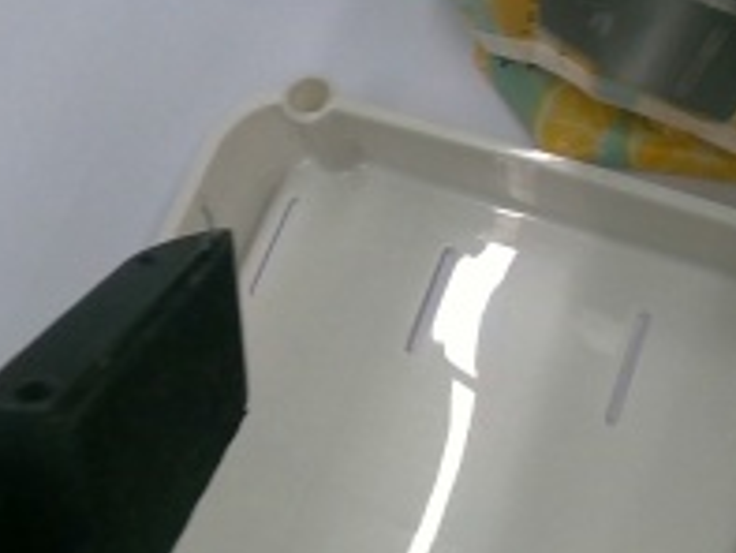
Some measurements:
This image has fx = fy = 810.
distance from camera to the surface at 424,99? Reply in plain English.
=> Somewhere near 10.8 inches.
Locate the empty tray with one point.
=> 566,173
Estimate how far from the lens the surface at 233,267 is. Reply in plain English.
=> Its depth is about 3.8 inches.
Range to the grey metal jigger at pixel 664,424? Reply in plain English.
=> This photo doesn't show any grey metal jigger.
